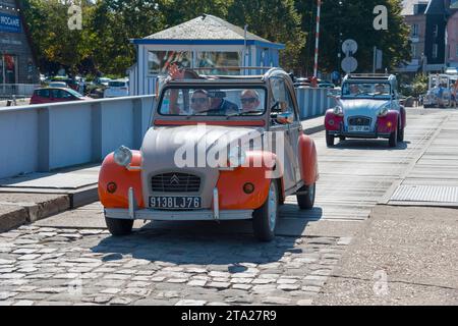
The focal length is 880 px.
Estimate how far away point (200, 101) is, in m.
9.844
